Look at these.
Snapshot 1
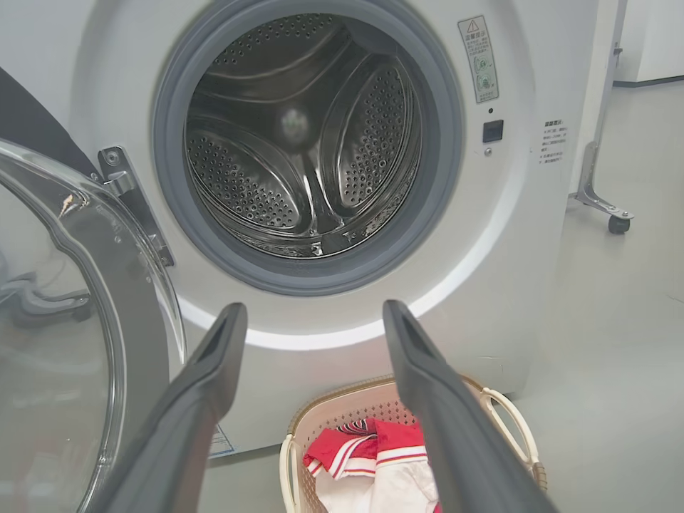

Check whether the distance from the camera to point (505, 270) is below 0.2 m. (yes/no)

no

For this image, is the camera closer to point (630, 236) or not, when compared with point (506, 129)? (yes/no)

no

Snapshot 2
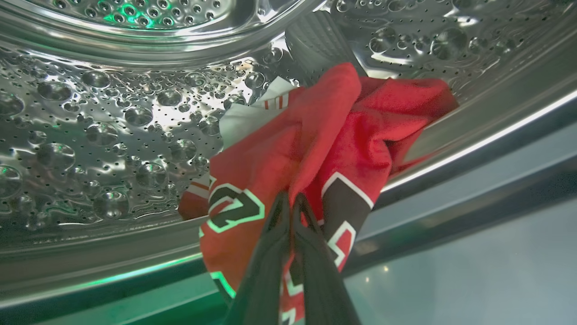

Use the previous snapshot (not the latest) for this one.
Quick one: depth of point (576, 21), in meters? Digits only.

0.283

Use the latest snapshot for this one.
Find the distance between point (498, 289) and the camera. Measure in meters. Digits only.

0.271

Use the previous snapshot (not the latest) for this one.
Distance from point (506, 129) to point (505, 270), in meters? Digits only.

0.157

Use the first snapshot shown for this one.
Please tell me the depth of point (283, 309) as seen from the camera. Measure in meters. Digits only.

0.404

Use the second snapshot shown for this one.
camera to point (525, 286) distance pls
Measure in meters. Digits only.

0.270

